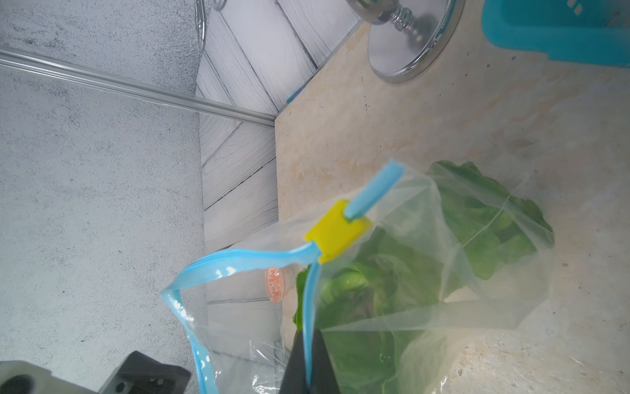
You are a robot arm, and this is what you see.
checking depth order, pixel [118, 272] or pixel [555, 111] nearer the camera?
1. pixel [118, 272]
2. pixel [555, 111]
2.
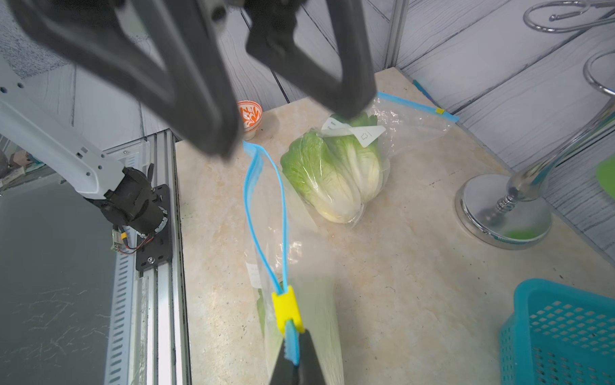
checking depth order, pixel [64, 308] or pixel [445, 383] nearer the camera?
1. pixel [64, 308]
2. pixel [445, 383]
2.
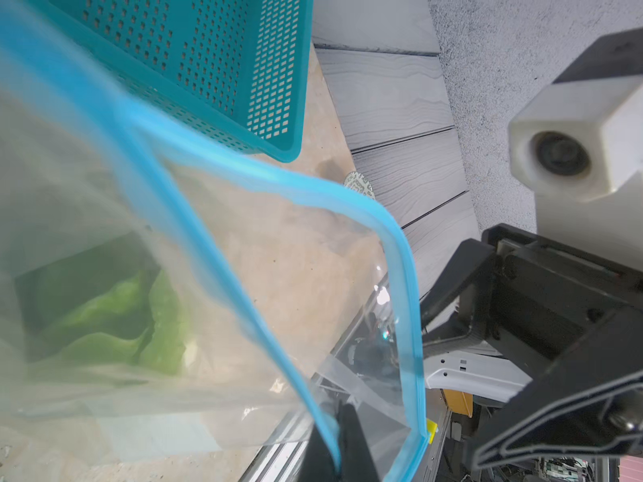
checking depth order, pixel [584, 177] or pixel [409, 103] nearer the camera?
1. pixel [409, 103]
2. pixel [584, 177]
2.
